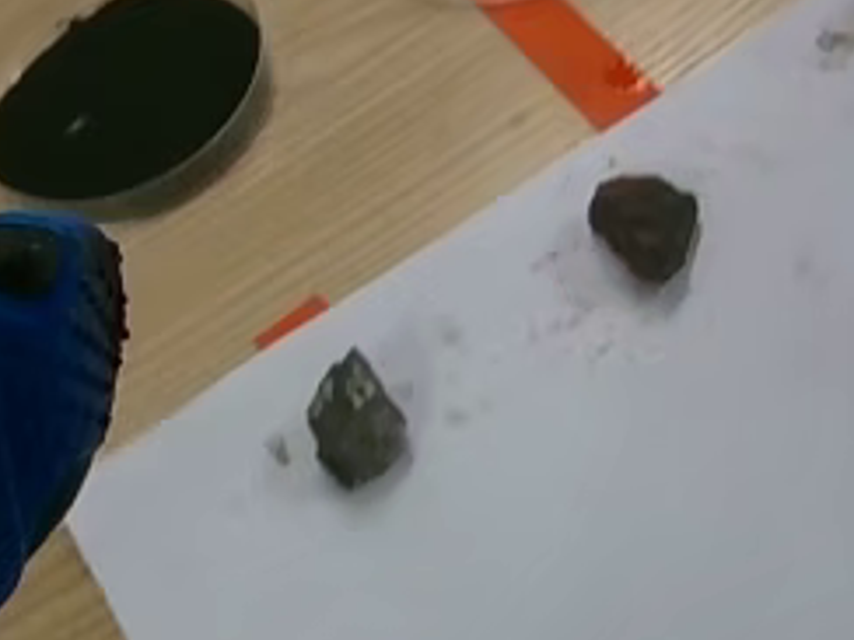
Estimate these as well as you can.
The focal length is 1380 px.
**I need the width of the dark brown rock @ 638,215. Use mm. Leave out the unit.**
26

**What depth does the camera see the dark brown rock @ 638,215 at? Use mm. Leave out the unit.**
319

